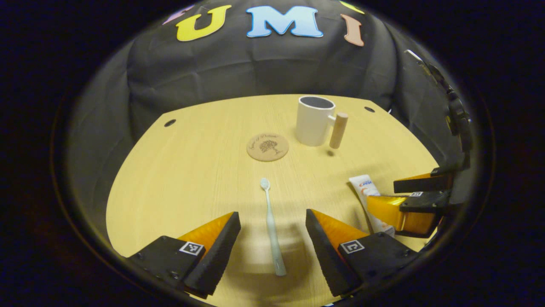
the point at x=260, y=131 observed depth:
36.1 centimetres.
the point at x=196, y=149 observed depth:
32.0 centimetres.
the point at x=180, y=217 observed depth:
18.7 centimetres.
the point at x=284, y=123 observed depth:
38.7 centimetres.
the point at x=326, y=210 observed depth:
19.8 centimetres.
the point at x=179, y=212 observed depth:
19.5 centimetres.
